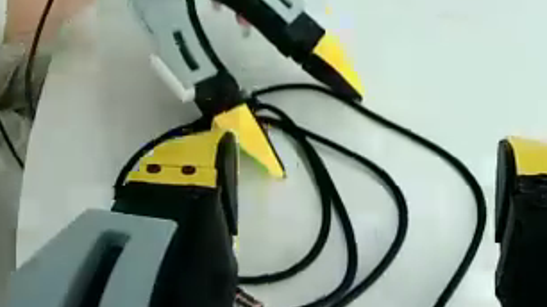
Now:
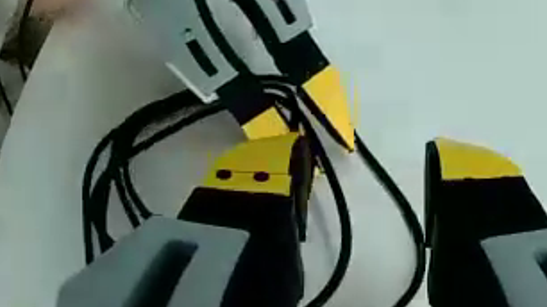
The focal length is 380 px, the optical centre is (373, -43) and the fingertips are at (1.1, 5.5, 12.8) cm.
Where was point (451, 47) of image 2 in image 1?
[443, 35]
